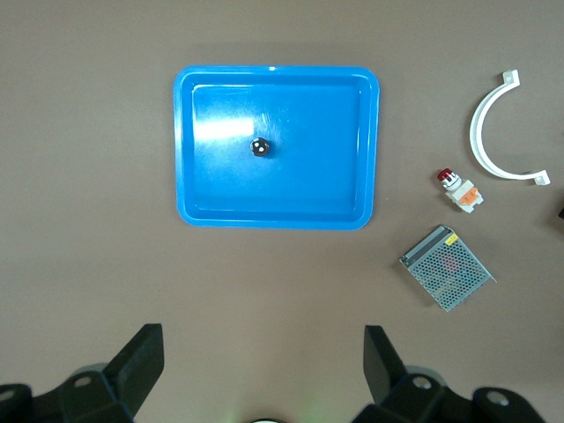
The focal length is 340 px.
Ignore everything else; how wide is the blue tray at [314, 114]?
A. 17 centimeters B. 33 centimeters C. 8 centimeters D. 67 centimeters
B. 33 centimeters
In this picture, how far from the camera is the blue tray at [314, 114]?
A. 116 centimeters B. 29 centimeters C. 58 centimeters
C. 58 centimeters
